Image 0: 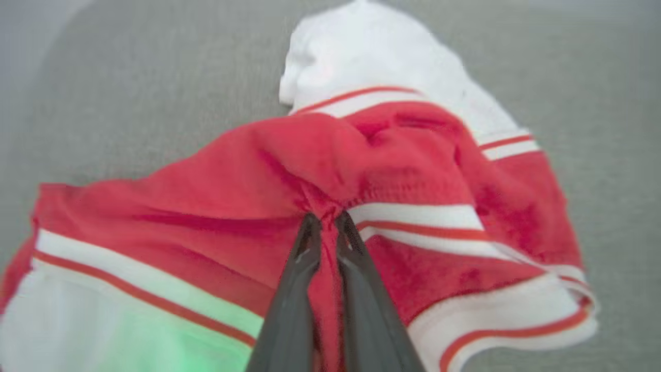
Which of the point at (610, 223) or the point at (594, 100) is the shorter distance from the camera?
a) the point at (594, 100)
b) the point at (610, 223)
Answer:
b)
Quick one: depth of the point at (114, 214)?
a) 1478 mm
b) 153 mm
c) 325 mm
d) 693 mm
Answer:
b)
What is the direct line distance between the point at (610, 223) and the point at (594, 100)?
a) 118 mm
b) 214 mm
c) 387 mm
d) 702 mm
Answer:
a)
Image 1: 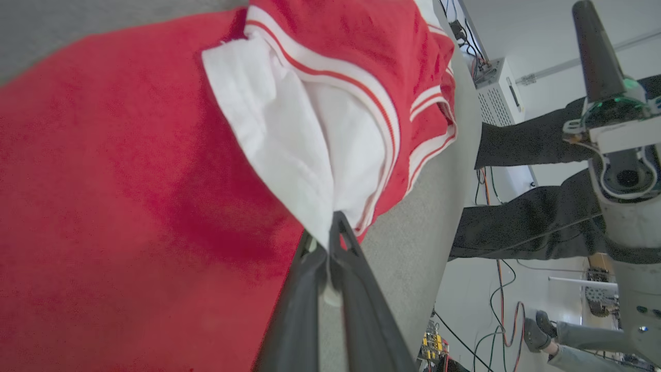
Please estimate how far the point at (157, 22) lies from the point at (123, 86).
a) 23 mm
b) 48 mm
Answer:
b)
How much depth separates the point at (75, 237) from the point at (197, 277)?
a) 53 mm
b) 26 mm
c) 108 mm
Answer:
b)
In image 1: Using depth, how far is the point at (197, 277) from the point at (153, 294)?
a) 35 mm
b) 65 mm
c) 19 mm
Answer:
c)
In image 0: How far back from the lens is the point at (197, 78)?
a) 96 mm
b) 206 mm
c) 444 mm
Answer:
b)
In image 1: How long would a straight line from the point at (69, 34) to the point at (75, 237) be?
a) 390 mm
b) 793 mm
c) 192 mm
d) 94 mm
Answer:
d)
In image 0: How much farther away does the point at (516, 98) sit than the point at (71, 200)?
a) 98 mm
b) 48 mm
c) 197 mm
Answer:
b)
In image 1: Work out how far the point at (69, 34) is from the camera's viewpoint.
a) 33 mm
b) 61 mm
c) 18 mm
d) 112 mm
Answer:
d)
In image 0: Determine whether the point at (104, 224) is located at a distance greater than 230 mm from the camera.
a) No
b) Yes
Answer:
a)
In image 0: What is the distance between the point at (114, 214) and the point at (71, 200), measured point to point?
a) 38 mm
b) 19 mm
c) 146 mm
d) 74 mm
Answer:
a)
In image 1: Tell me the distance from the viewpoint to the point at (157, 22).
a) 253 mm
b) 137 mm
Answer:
b)
